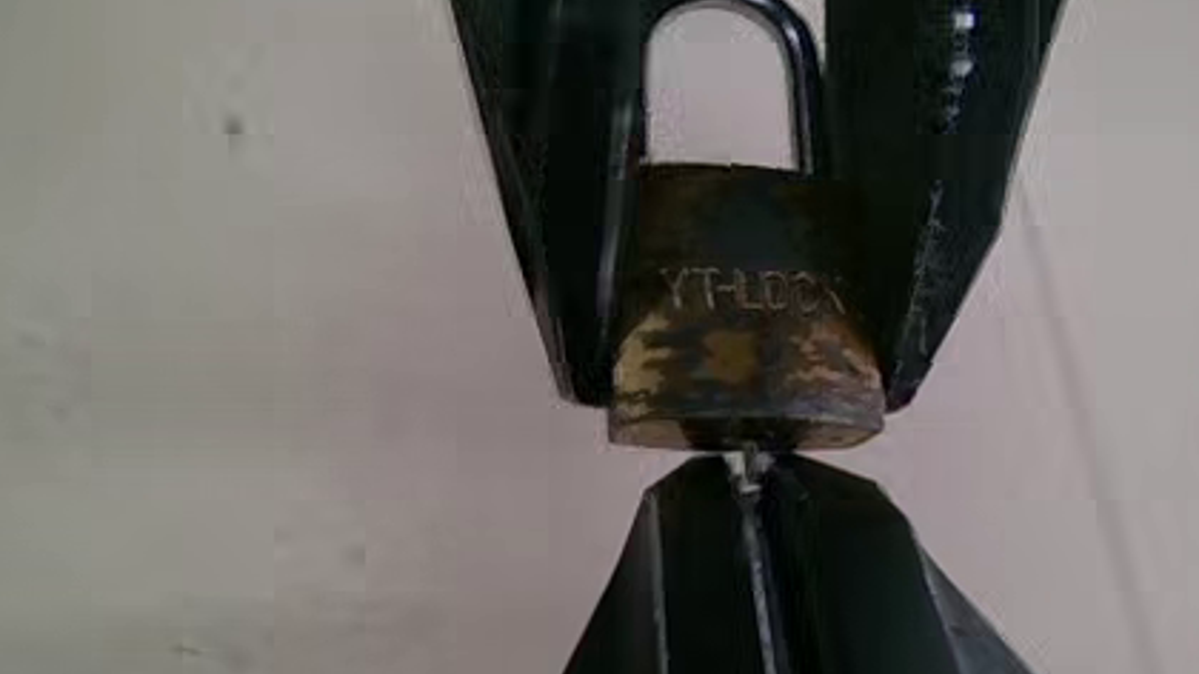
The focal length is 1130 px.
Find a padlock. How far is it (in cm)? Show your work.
Pixel: (743, 352)
Edge pixels: (632, 212), (849, 212)
Span in the image = 849 − 632 = 217 px
Physical span ≈ 1.8 cm
Distance = focal length × physical span ÷ span in the image = 1130 × 1.8 ÷ 217 = 9.4 cm
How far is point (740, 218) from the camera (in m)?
0.091
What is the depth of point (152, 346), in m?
0.164
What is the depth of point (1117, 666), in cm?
23.4
